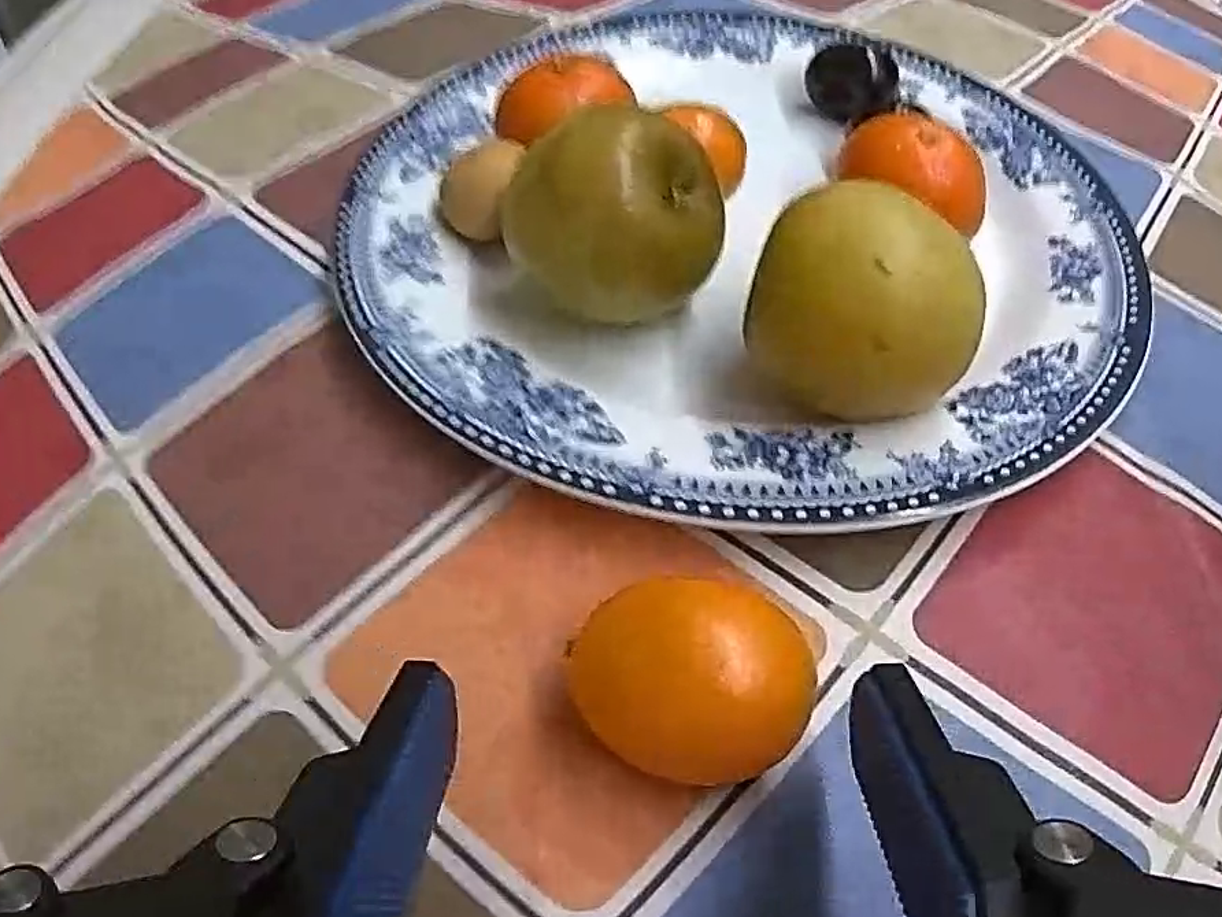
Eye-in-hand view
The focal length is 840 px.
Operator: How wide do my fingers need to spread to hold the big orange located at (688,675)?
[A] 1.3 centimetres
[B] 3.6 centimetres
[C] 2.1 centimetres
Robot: [B] 3.6 centimetres
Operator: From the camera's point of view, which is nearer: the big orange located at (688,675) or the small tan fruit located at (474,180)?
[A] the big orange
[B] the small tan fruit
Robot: [A] the big orange
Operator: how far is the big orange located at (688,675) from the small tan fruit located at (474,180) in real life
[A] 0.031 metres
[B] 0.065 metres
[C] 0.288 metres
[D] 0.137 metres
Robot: [D] 0.137 metres
